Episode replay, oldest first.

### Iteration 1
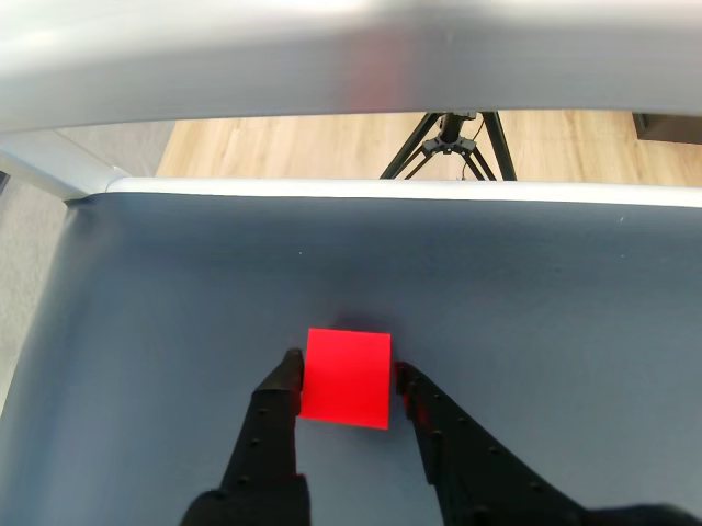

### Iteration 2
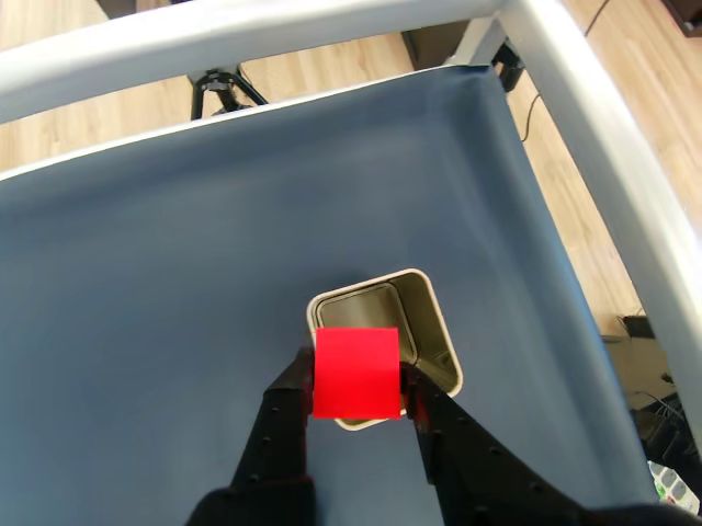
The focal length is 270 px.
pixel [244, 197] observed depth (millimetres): 218
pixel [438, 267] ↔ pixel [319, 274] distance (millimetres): 99
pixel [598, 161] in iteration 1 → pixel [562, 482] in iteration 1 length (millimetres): 1096
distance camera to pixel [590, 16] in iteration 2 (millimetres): 913
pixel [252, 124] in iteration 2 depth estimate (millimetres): 219
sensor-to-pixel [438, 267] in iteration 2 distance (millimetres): 226
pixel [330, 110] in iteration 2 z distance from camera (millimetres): 225
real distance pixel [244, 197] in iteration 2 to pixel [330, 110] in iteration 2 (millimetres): 103
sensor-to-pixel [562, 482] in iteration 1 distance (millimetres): 122
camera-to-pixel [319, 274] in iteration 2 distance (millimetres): 219
